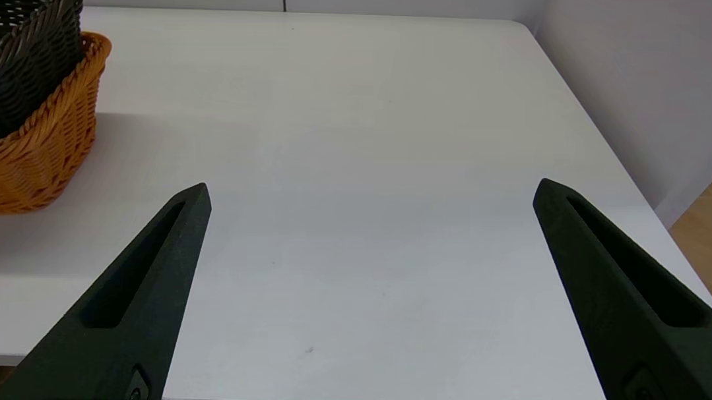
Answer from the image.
| estimated 3D distance, pixel (668,20) to pixel (303,284) | 0.446 m |
| pixel (414,319) depth (from camera) | 0.295 m |
| Euclidean pixel (414,319)–pixel (95,156) | 0.344 m |
| pixel (239,96) / pixel (381,63) distance | 0.199 m |
| pixel (95,156) depth value | 0.408 m |
| depth gap pixel (381,63) vs pixel (303,284) | 0.272 m |
| camera-nearest of pixel (668,20) and pixel (211,381) | pixel (211,381) |
| pixel (239,96) depth | 0.504 m |
